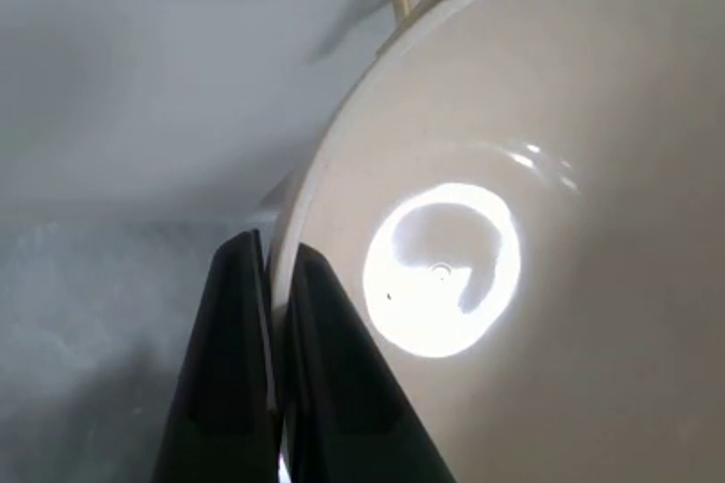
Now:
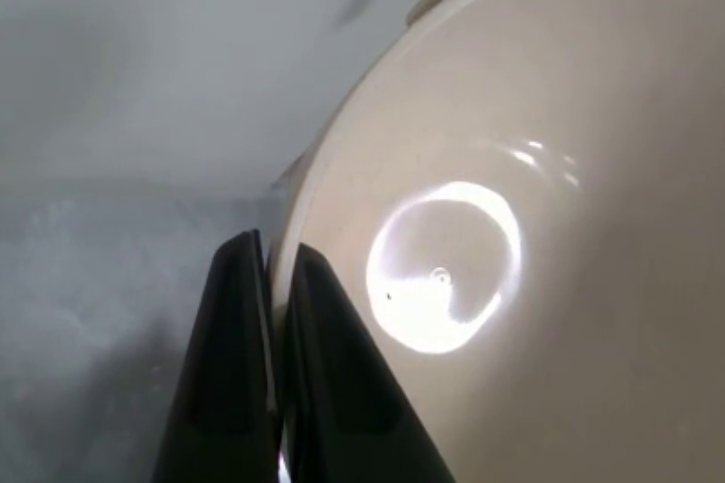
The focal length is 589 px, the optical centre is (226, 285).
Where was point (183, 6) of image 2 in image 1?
[171, 38]
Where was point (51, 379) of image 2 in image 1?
[34, 401]
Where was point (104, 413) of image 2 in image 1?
[88, 435]
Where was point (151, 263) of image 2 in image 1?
[136, 285]
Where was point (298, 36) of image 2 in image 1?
[278, 68]
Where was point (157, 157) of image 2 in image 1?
[142, 181]
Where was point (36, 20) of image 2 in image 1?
[31, 49]
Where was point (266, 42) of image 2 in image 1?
[248, 72]
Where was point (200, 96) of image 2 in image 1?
[185, 122]
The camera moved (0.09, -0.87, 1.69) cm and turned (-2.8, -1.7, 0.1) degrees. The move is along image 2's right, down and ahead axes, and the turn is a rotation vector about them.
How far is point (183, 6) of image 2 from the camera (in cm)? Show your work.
Same point in image 1: (171, 38)
Lens distortion: small
Without the rotation = (171, 38) rotated by (2.8, 1.7, -0.1) degrees = (187, 4)
Disparity in x = 187 - 183 = 4 px, too small to triangulate
Depth by eye ≈ 34.8 cm
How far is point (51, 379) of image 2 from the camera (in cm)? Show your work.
Same point in image 1: (34, 401)
Lens distortion: small
Without the rotation = (34, 401) rotated by (2.8, 1.7, -0.1) degrees = (55, 371)
Disparity in y = 371 - 379 = -8 px, too small to triangulate
Depth by eye ≈ 78.4 cm
